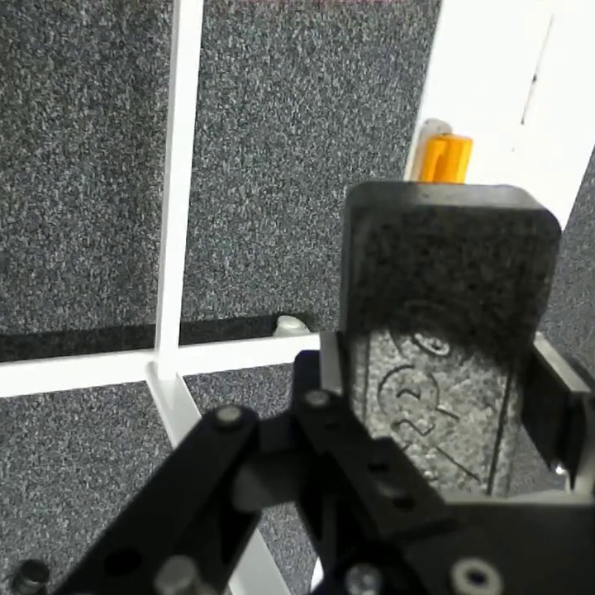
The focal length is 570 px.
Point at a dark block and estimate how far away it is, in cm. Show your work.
Position in the image: (445, 273)
Opposite edges: (340, 316), (531, 345)
Size in pixels = sqrt((531 - 340)**2 + (345 - 316)**2) = 193 px
Physical size ~ 5.0 cm
Distance = focal length * physical size / size in pixels = 570 * 5.0 / 193 = 14.8 cm
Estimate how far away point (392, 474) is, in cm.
9.4
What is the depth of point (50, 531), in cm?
118.7
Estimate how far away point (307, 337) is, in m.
1.186
